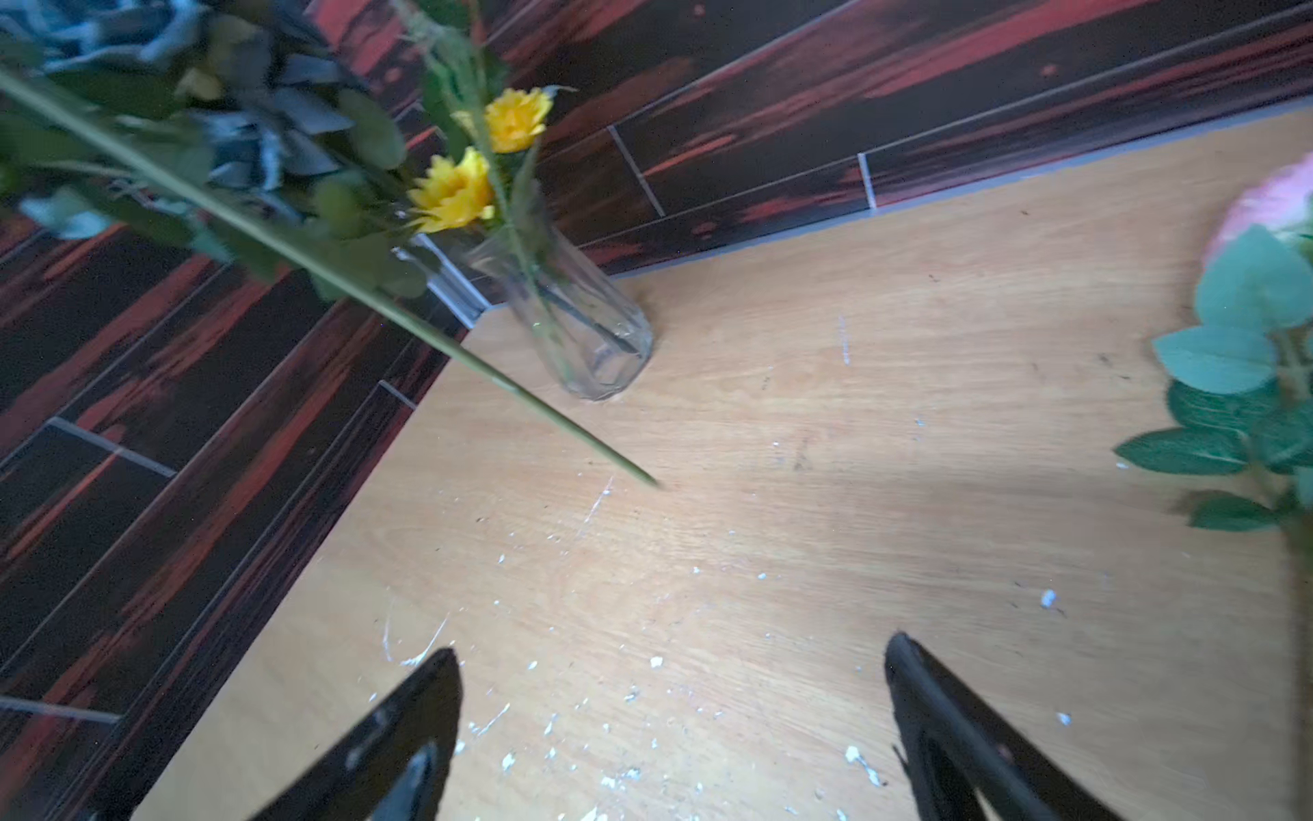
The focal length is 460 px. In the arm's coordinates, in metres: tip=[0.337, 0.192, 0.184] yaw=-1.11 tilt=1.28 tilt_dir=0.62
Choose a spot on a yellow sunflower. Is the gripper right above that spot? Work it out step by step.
Yellow sunflower: pixel (453, 195)
Going straight down, the gripper lands at: (856, 790)
Gap right in the picture ≈ -0.159 m
Gap up in the picture ≈ 0.314 m
Picture right, in the arm's axes = (cos(yaw), sin(yaw)) = (cos(-1.11), sin(-1.11)) = (0.445, -0.896)
Picture up, in the arm's axes = (-sin(yaw), cos(yaw)) = (0.896, 0.445)
Move = gap right × picture right + gap up × picture up = -0.159 × (0.445, -0.896) + 0.314 × (0.896, 0.445) = (0.211, 0.282) m
Goal = tip + move = (0.337, 0.192) + (0.211, 0.282) = (0.548, 0.474) m
Length of the move = √(0.211² + 0.282²) = 0.352 m
Lined up (within 0.02 m)? 0.352 ≥ 0.02, so no
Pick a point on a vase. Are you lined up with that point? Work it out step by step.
Vase: pixel (590, 332)
Going straight down, the gripper lands at: (856, 790)
Gap right in the picture ≈ -0.136 m
Gap up in the picture ≈ 0.314 m
Picture right, in the arm's axes = (cos(yaw), sin(yaw)) = (cos(-1.11), sin(-1.11)) = (0.445, -0.896)
Picture up, in the arm's axes = (-sin(yaw), cos(yaw)) = (0.896, 0.445)
Move = gap right × picture right + gap up × picture up = -0.136 × (0.445, -0.896) + 0.314 × (0.896, 0.445) = (0.221, 0.262) m
Goal = tip + move = (0.337, 0.192) + (0.221, 0.262) = (0.558, 0.454) m
Length of the move = √(0.221² + 0.262²) = 0.343 m
Lined up (within 0.02 m)? 0.343 ≥ 0.02, so no
